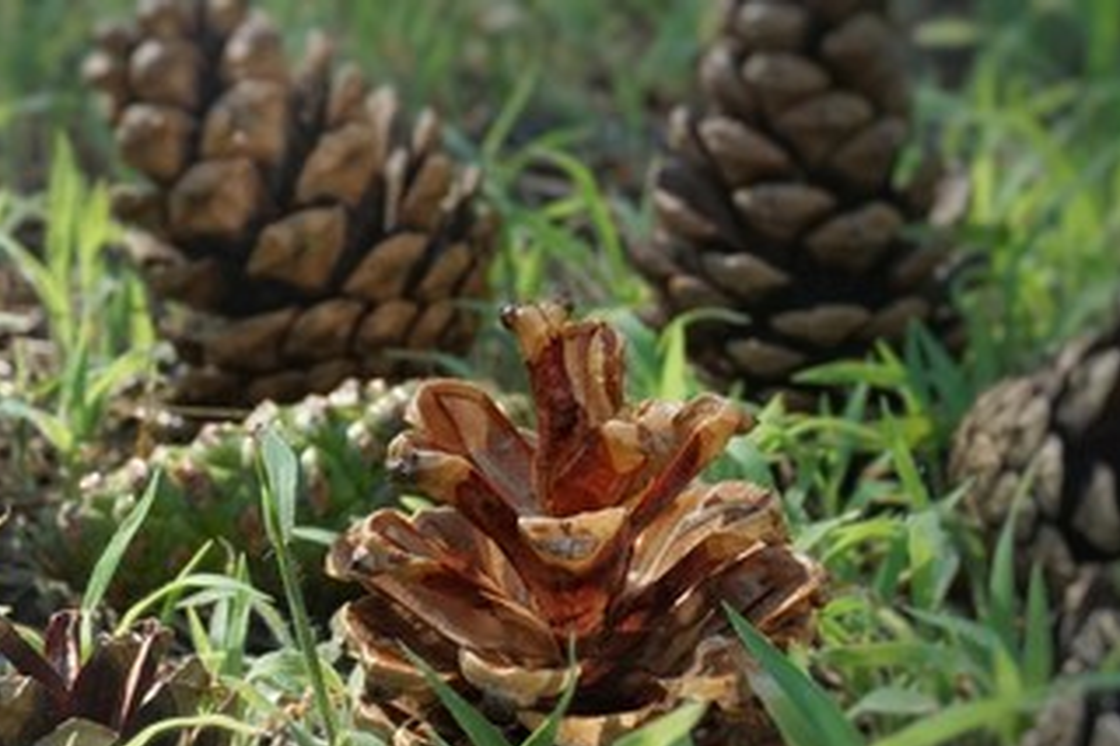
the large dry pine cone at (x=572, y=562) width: 6.3 cm
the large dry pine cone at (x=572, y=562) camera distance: 56.7 cm
